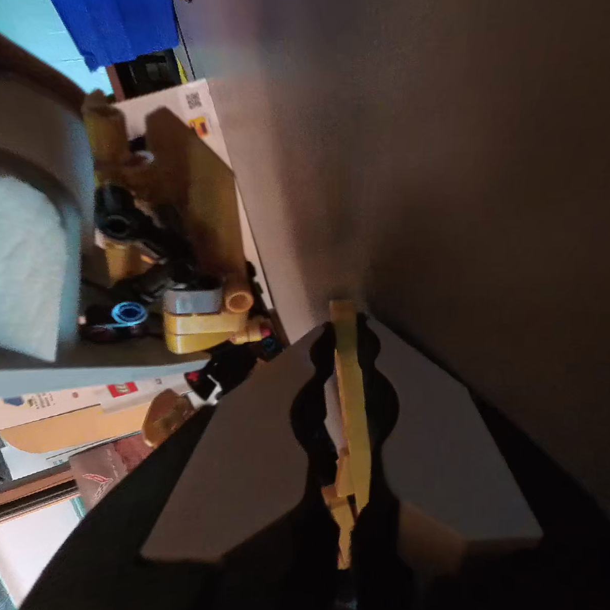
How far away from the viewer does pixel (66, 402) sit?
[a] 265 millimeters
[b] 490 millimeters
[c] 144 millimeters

b

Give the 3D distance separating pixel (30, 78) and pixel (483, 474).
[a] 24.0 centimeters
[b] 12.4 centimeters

b

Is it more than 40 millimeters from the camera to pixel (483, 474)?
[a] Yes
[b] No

a

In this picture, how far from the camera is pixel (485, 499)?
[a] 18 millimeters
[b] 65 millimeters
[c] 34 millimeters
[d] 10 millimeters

b

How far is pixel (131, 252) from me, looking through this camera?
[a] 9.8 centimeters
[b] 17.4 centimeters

a

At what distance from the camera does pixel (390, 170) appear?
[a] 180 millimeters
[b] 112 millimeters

b

